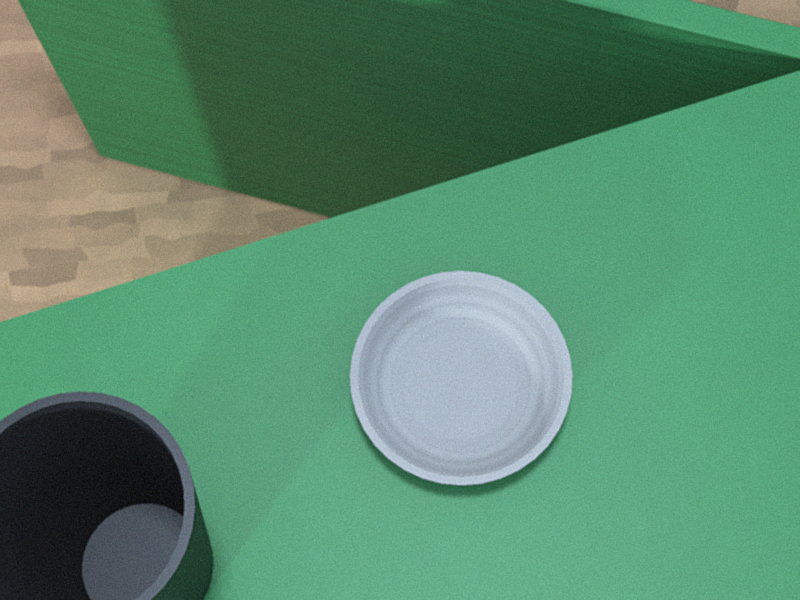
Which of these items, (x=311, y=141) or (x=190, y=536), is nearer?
(x=190, y=536)

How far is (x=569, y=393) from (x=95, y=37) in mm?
375

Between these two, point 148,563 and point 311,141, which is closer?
point 148,563

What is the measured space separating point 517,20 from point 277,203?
337 millimetres

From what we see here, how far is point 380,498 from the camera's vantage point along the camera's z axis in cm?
53.9

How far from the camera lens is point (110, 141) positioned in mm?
917

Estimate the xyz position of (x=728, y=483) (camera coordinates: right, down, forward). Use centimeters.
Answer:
(12.2, 6.8, 53.7)

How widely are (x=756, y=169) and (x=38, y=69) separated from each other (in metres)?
0.560

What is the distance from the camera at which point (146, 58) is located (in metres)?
0.783

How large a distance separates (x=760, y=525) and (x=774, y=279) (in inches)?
3.80

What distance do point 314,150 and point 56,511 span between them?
0.379 m

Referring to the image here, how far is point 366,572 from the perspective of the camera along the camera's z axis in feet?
1.739

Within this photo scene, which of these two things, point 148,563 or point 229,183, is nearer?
point 148,563

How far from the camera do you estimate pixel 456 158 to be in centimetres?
78.7

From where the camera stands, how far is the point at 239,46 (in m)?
0.736

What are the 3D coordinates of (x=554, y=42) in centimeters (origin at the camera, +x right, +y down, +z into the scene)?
(6.8, -11.4, 64.0)

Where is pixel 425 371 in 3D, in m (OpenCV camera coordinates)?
(0.010, 0.027, 0.550)

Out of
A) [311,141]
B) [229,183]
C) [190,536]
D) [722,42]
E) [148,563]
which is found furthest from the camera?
[229,183]

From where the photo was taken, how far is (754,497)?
53.5 centimetres

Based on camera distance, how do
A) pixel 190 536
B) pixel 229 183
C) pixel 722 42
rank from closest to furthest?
pixel 190 536, pixel 722 42, pixel 229 183

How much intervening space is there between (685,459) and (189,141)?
43.9 centimetres

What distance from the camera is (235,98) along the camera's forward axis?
798 millimetres

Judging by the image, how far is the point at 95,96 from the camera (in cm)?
85.4
